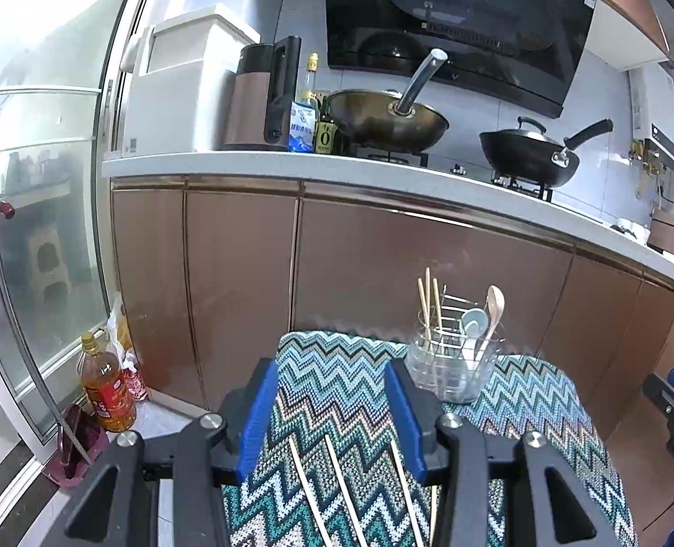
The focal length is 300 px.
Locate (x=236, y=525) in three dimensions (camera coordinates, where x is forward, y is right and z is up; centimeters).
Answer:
(20.3, -10.2, -25.5)

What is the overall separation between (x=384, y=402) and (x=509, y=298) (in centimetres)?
32.9

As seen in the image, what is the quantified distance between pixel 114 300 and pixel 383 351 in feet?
2.867

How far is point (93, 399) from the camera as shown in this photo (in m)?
0.596

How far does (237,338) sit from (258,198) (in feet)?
1.081

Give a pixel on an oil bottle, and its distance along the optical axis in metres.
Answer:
[106, 387], 0.612 metres

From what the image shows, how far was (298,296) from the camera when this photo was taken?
0.588 metres

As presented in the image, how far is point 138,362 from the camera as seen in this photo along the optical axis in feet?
2.516

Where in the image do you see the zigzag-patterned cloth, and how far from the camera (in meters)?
(542, 397), 0.413 meters

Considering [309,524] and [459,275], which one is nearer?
[309,524]

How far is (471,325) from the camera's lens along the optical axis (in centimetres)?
40.5

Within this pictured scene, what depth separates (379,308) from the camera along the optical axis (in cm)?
57.0

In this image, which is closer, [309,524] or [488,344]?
[309,524]

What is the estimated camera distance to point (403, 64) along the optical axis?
32.53 inches

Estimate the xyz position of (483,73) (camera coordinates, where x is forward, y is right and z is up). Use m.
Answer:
(0.761, 0.516, 0.710)

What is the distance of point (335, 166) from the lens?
48.5 cm

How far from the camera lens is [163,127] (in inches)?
19.99

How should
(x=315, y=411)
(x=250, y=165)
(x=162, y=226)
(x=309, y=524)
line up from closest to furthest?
(x=309, y=524), (x=315, y=411), (x=250, y=165), (x=162, y=226)

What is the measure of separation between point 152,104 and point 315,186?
1.466 ft

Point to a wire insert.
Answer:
[453, 366]
